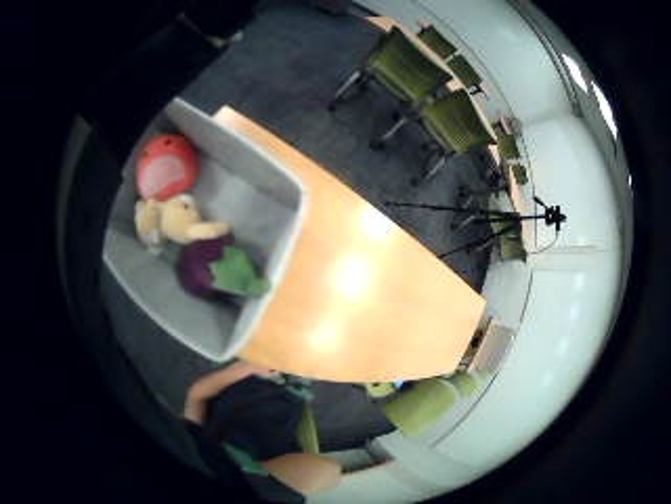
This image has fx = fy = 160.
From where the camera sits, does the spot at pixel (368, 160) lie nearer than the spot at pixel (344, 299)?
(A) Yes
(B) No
B
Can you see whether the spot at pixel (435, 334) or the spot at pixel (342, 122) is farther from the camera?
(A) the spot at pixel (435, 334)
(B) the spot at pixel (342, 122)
B
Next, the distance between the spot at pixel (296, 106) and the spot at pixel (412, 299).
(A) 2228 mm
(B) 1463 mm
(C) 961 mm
B
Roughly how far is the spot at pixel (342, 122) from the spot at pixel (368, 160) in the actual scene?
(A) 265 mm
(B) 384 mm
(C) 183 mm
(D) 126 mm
B
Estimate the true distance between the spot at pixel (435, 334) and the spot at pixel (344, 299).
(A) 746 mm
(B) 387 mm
B
